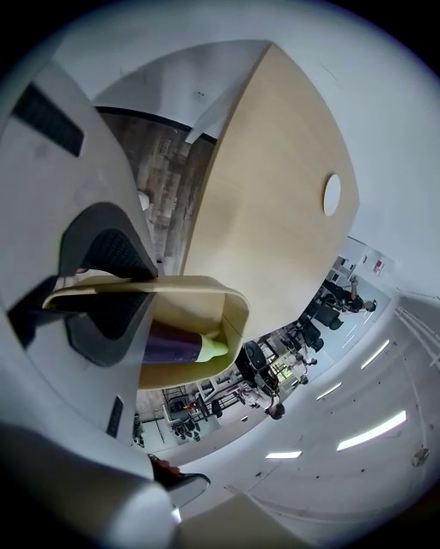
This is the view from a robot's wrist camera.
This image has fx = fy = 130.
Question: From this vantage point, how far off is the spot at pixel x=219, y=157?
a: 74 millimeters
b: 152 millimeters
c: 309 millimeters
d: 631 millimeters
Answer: b

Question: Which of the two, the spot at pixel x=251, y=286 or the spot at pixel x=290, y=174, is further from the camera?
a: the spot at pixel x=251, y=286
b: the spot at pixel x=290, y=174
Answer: a

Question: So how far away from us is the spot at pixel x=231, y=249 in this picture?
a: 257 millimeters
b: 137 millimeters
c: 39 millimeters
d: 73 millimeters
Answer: a

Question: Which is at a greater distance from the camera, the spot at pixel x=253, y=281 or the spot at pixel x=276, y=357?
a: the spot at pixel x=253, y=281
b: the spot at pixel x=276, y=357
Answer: b

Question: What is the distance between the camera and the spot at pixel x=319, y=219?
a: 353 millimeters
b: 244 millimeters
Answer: a

